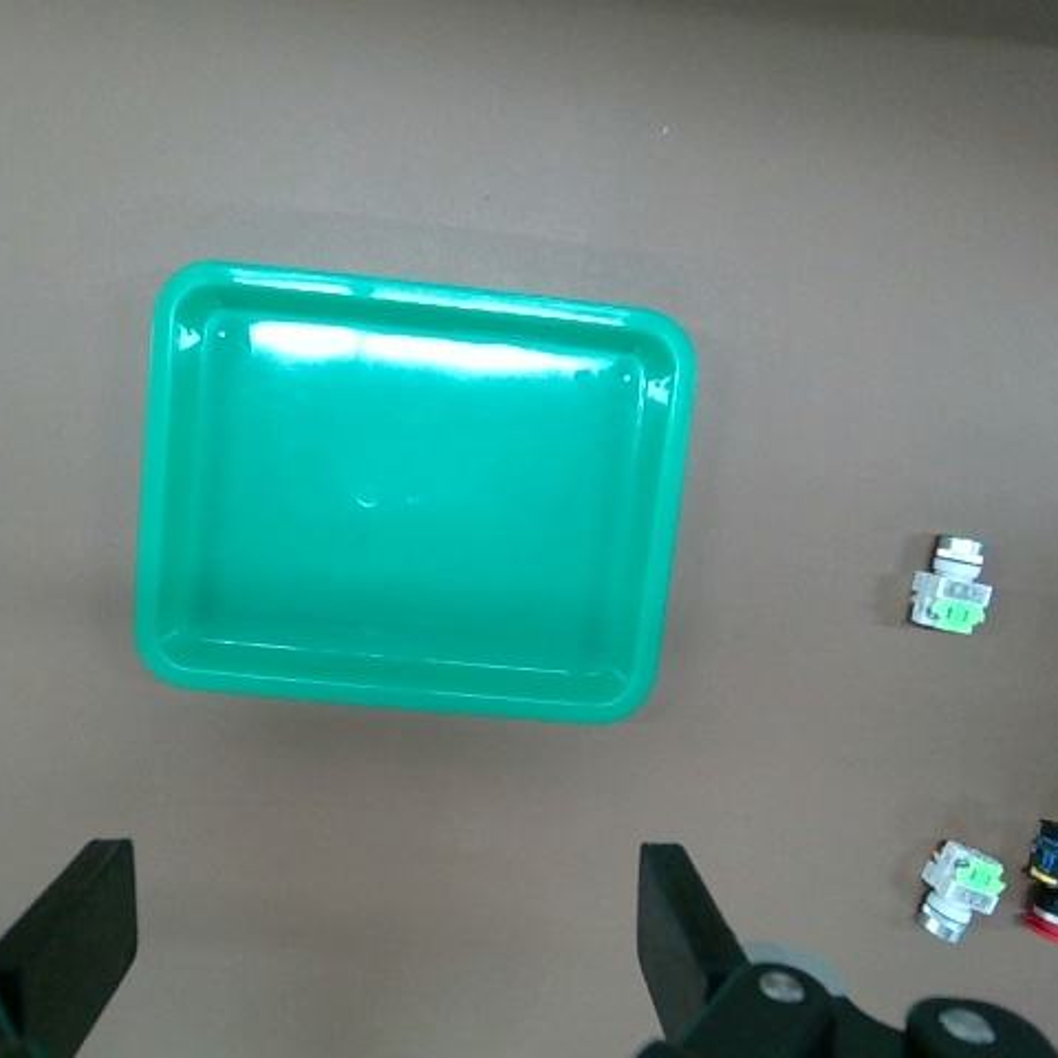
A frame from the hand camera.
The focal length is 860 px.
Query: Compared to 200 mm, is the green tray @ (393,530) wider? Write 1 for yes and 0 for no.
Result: 1
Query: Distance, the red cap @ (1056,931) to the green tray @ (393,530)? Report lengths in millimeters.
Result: 542 mm.
